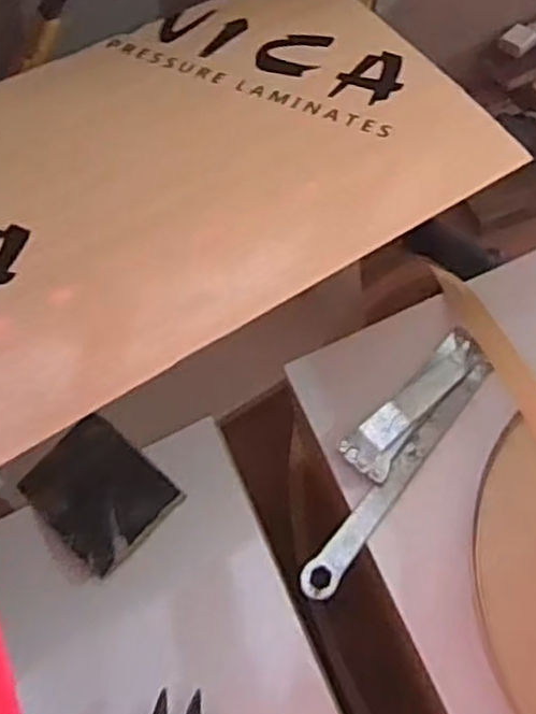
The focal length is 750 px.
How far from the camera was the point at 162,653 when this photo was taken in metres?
0.529

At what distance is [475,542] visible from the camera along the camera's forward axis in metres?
0.511

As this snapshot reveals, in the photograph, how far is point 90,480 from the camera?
59.0 centimetres

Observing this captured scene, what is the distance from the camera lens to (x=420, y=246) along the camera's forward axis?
81.3 cm

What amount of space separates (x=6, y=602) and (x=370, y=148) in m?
0.379

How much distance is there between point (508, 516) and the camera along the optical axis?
20.32 inches

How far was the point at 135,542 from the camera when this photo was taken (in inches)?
22.08

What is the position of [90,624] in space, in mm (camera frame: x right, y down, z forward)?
(-105, 159, 543)

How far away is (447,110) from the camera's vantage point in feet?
1.695

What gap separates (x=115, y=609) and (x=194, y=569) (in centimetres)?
5.2

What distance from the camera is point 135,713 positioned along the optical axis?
1.689 feet

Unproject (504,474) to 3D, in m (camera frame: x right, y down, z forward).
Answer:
(0.165, 0.078, 0.526)

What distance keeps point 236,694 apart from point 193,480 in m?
0.136

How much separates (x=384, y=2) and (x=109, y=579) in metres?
0.653

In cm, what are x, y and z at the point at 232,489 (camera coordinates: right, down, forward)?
(-2.0, 8.7, 57.2)

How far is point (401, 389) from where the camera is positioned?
22.94 inches

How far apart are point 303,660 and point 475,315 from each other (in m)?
0.264

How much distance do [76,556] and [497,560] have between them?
27.7 cm
